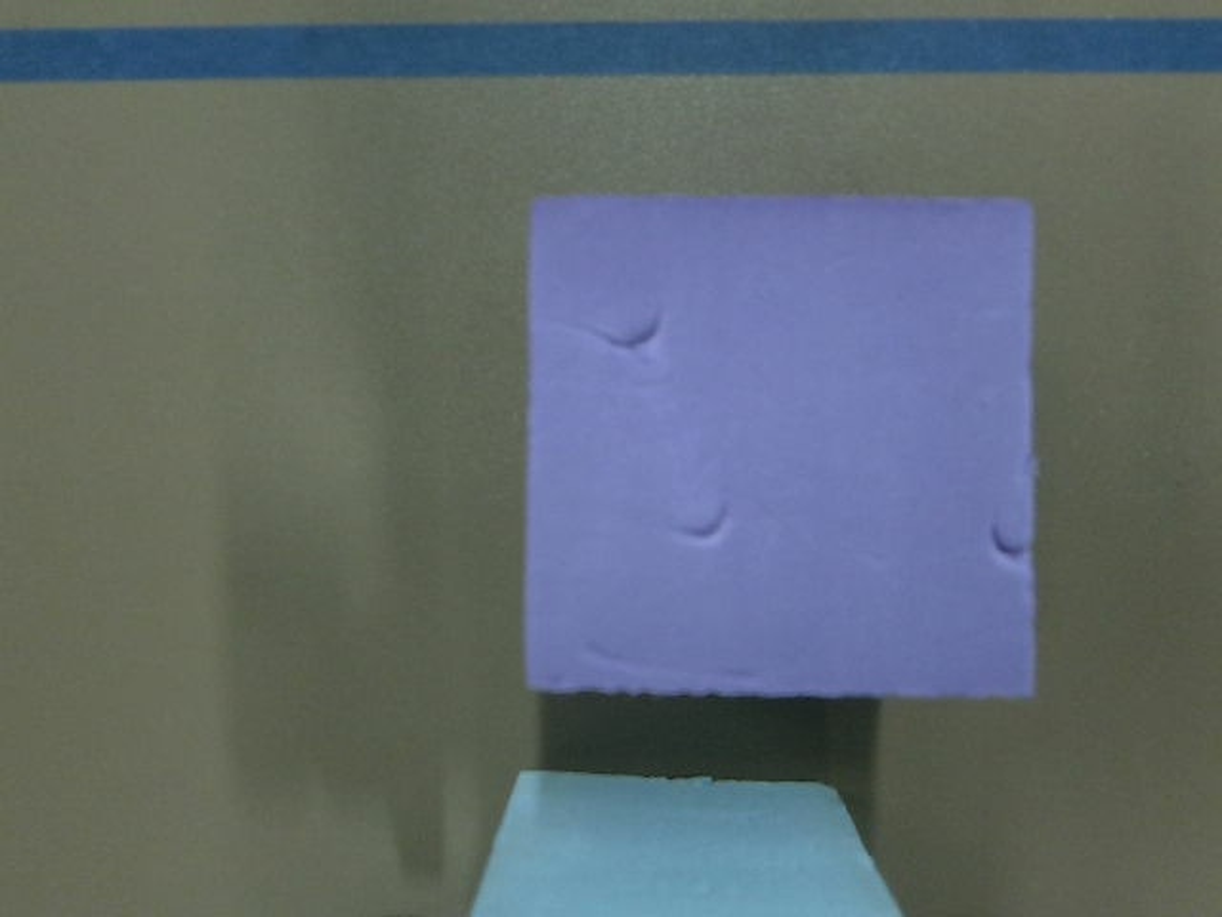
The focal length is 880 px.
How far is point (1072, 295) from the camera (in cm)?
16.4
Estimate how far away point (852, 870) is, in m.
0.12
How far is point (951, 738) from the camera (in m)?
0.16
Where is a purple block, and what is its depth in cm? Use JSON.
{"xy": [783, 482], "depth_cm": 10.5}
